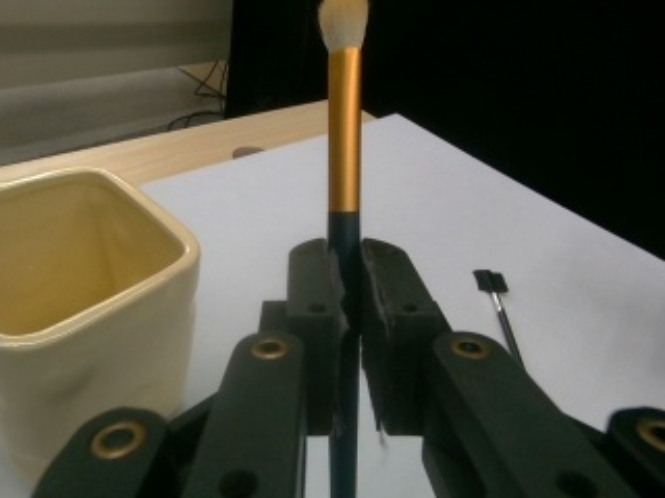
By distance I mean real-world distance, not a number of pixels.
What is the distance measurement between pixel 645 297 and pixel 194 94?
6.229 feet

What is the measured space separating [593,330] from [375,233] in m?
0.196

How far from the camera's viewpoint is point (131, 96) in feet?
5.737

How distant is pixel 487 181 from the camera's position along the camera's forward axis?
0.548 metres

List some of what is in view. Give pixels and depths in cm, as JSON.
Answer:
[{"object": "makeup brush", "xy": [343, 125], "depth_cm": 8.5}, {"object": "cream cup", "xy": [44, 312], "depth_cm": 20.7}]

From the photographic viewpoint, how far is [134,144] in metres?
0.450

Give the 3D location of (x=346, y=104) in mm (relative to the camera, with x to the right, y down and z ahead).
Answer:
(2, -27, 84)

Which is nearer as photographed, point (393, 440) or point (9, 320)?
point (9, 320)

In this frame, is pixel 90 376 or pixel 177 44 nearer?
pixel 90 376

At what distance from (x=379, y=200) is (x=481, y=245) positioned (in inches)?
4.17

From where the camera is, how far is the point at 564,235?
0.495 metres

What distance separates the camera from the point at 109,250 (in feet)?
0.696

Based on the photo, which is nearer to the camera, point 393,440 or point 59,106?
point 393,440

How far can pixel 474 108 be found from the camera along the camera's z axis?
1051mm

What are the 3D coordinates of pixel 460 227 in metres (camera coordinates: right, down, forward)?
(0.125, -0.022, 0.454)

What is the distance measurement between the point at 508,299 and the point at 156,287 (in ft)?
1.028

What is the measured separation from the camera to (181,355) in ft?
0.651

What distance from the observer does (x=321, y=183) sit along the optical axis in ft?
1.470
